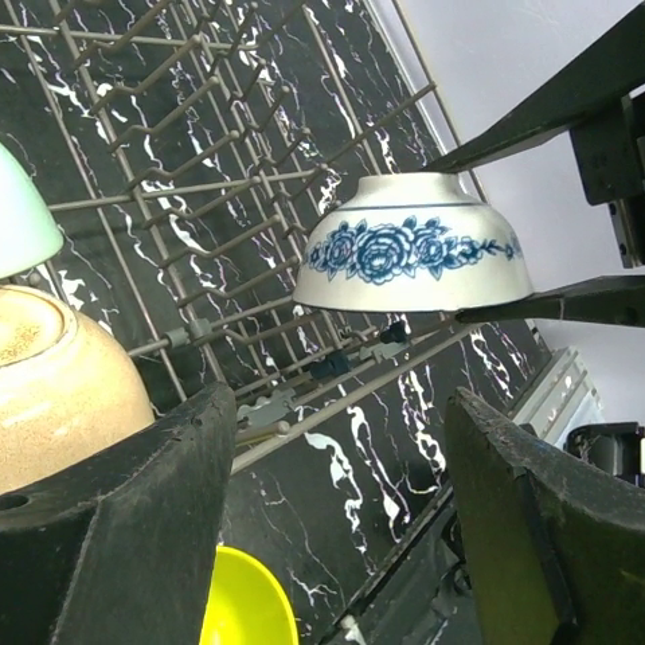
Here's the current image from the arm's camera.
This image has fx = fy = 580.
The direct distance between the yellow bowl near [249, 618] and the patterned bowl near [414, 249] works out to 23.0 cm.
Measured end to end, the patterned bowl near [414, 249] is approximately 9.5 cm.
